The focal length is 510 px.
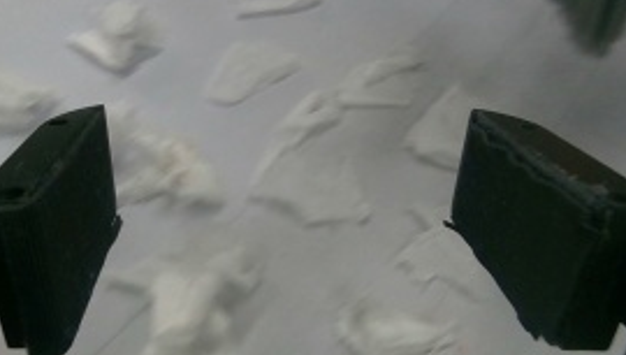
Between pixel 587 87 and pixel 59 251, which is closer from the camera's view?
pixel 59 251

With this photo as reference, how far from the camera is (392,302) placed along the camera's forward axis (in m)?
0.21

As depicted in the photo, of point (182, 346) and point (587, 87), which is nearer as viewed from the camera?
point (182, 346)

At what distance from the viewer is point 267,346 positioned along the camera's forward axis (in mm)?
194

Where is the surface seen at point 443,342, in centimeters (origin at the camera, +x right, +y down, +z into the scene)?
(5.1, 6.5, 20.2)

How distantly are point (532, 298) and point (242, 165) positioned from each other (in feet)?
0.56

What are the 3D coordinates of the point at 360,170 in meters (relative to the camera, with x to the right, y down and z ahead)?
(0.022, -0.003, 0.249)

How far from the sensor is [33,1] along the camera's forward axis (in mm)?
303

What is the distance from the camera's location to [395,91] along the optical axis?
0.28 metres

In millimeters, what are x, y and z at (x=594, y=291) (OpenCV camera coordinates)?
(43, 17, 82)

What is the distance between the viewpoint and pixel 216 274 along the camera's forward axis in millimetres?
194

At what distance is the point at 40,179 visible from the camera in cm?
7.4

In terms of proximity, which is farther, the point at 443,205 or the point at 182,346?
the point at 443,205

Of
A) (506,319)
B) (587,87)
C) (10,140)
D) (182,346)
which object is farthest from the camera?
(587,87)

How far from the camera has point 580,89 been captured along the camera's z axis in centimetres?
29.9

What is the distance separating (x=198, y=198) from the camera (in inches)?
8.88

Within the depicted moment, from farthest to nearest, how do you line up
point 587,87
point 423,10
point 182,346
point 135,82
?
point 423,10 > point 587,87 > point 135,82 > point 182,346

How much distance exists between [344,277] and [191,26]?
0.18 metres

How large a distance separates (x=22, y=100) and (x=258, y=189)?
0.13 m

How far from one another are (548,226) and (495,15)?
0.28m

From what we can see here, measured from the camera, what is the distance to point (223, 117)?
0.856 feet

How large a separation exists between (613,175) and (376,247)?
0.14 meters
